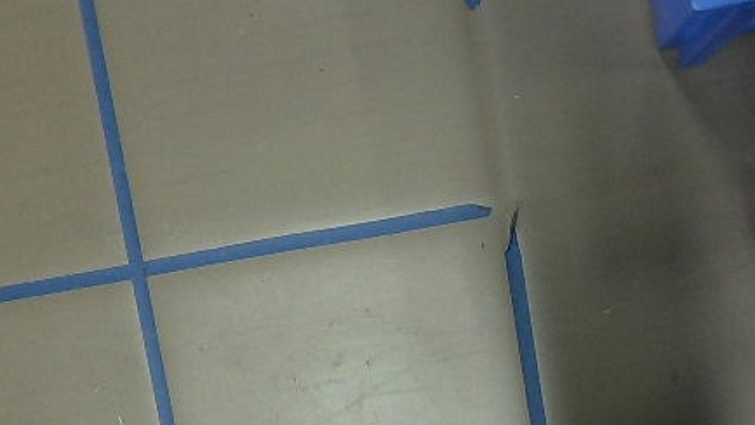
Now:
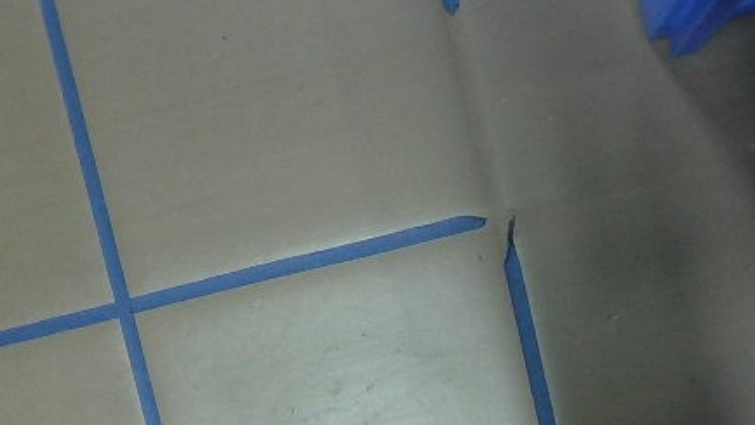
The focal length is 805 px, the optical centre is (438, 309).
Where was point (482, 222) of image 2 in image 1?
[488, 211]
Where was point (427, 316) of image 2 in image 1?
[428, 297]
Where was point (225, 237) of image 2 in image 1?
[239, 209]
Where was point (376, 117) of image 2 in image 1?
[393, 104]
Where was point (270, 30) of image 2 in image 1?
[296, 12]
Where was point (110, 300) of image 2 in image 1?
[124, 262]
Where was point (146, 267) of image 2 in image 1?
[162, 232]
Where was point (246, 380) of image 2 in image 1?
[251, 347]
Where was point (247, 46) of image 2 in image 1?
[273, 25]
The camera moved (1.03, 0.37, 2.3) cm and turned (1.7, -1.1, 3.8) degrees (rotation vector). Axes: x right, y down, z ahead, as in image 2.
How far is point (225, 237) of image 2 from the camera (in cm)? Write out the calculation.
In image 1: (239, 209)
Lens distortion: small
With the camera's turn undone = (239, 209) rotated by (-1.7, 1.1, -3.8) degrees = (251, 246)
Parallax in x = 251 - 225 = 26 px
Pixels from centre = 251 - 438 = -187 px
Depth = (focal length · move right - pixels from centre · move ahead) / parallax = (805 · 1.03 - (-187) · 2.3) / 26 = (829.15 - (-430.1)) / 26 = 1259.25 / 26 = 48.4 cm
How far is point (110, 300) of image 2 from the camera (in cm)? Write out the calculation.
In image 1: (124, 262)
Lens distortion: small
With the camera's turn undone = (124, 262) rotated by (-1.7, 1.1, -3.8) degrees = (140, 306)
Parallax in x = 140 - 110 = 30 px
Pixels from centre = 140 - 438 = -298 px
Depth = (focal length · move right - pixels from centre · move ahead) / parallax = (805 · 1.03 - (-298) · 2.3) / 30 = (829.15 - (-685.4)) / 30 = 1514.55 / 30 = 50.5 cm
